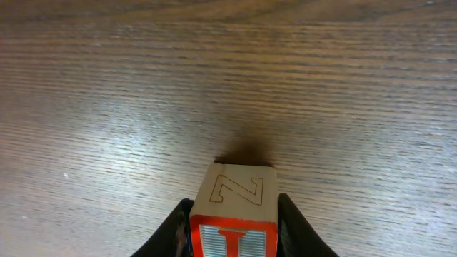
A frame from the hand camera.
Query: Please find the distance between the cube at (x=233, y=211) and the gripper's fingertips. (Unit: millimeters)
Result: 20
